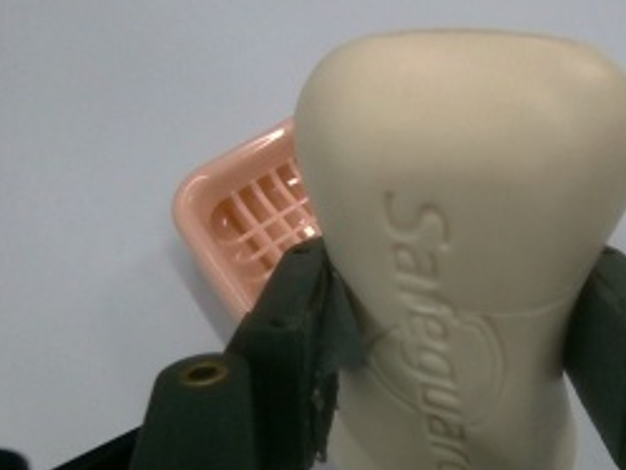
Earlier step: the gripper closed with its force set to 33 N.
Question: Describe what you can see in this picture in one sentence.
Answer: A dark gripper holds a cream bar of soap embossed with the word Safeguard, in front of a pink plastic dish with a grid base on a pale surface.

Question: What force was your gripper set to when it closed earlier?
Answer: The gripper force was set to 33 N.

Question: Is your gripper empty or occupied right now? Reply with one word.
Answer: Occupied

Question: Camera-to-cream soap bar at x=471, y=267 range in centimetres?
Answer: 7.5 cm

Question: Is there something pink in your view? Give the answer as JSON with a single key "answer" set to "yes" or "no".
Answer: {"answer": "yes"}

